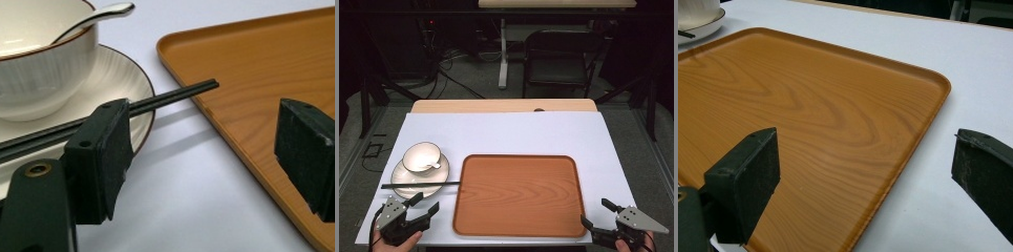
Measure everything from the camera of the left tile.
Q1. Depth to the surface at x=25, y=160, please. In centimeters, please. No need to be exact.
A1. 18 centimeters.

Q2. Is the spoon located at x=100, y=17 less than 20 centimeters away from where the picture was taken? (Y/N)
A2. Y.

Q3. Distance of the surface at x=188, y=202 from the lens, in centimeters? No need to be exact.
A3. 17 centimeters.

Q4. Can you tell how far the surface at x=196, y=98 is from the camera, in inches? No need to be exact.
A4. 9 inches.

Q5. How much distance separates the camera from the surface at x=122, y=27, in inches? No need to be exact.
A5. 13 inches.

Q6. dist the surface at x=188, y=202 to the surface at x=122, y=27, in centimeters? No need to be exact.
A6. 24 centimeters.

